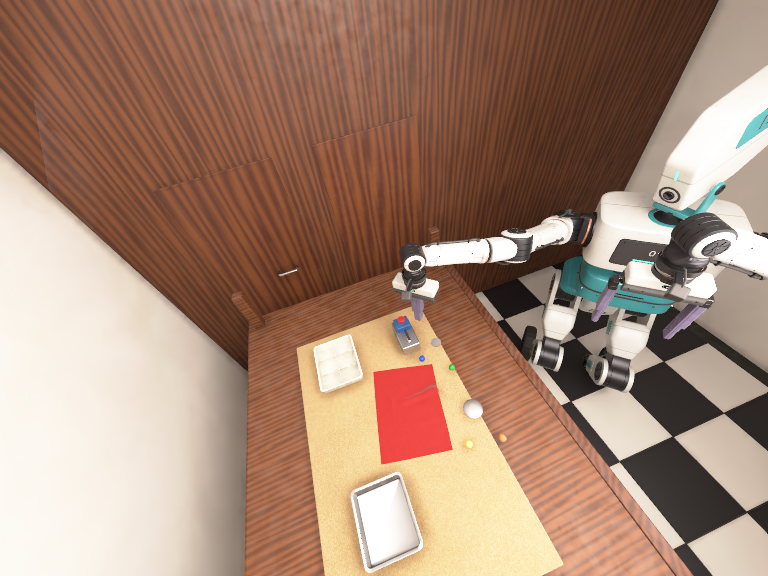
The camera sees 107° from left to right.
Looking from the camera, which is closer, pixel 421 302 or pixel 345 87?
pixel 421 302

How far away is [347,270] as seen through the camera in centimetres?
158.0

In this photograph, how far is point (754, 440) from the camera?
1301 millimetres

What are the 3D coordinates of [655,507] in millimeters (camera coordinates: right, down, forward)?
(1151, 930, 1204)

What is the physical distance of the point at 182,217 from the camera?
44.20 inches

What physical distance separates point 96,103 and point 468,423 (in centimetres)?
148.1

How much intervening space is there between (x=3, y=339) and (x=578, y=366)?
2.296m

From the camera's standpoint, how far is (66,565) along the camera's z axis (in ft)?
2.192

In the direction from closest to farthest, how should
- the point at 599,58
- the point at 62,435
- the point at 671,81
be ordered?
the point at 62,435 < the point at 599,58 < the point at 671,81

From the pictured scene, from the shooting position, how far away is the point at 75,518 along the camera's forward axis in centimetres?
71.6

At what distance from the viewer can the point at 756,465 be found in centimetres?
124.3

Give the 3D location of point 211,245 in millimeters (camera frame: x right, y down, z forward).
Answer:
(-750, -185, 1235)

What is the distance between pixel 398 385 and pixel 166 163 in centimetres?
112.7

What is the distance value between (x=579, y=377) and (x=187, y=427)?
1.979 m

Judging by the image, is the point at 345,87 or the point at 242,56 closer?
the point at 242,56

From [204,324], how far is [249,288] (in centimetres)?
34.4

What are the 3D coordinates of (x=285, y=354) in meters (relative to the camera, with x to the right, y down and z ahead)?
(-0.411, 0.277, 1.185)

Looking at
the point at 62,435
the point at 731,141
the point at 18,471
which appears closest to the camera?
the point at 731,141

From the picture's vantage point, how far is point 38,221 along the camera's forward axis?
883mm

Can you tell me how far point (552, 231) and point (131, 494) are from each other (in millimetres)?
1511

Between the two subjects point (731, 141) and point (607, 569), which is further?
point (607, 569)

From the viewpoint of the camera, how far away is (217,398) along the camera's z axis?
4.841 feet

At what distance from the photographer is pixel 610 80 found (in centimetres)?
131.0
